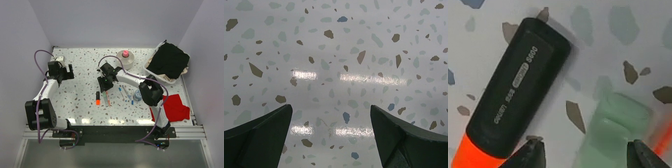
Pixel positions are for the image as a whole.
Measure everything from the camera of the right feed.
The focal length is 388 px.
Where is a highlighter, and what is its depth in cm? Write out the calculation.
Position in the image: (512, 99)
Endpoints: (485, 91), (532, 118)
Size in the image = √((532 - 485)² + (118 - 91)²) = 54 px
True size ≈ 2.6 cm
Distance = focal length · true size / size in the image = 388 · 2.6 / 54 = 18.7 cm
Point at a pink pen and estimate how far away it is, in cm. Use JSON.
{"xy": [659, 143], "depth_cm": 16.8}
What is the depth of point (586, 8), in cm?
15.6
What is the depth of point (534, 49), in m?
0.161
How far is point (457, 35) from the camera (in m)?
0.189
